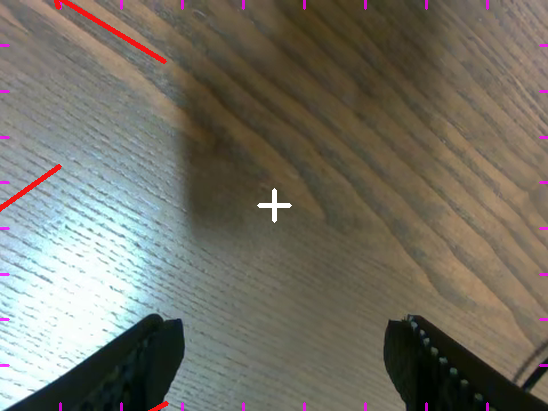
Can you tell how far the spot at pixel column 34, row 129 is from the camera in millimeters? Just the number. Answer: 140
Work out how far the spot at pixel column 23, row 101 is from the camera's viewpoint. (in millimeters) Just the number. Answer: 137
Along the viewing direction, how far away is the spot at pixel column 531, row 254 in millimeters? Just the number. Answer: 200
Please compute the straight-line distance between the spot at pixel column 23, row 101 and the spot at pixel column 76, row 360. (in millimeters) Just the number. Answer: 108
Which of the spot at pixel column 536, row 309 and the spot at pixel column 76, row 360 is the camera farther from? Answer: spot at pixel column 536, row 309
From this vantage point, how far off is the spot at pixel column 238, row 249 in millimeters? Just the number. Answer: 165
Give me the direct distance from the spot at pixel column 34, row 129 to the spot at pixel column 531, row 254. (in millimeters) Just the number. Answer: 246
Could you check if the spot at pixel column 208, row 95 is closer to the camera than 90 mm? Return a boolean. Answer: False
